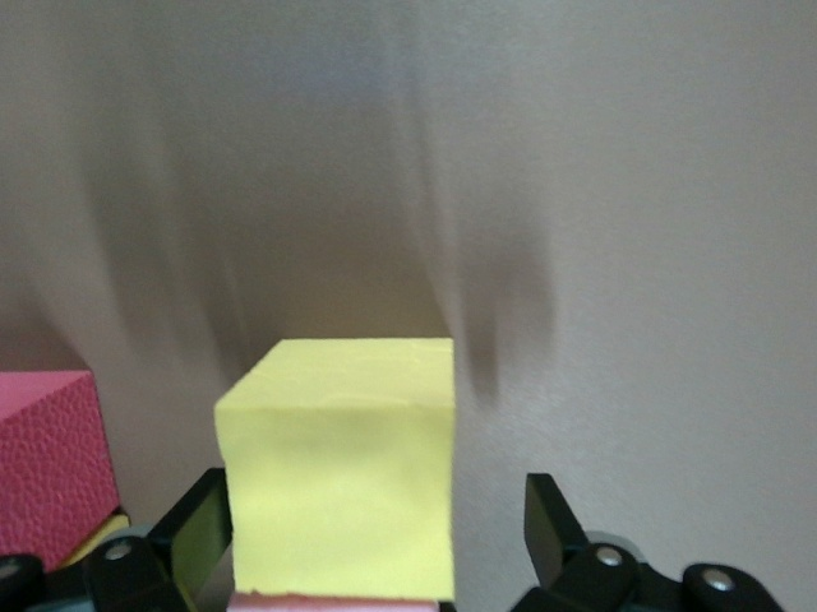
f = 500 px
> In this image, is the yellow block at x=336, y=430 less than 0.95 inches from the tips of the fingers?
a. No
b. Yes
a
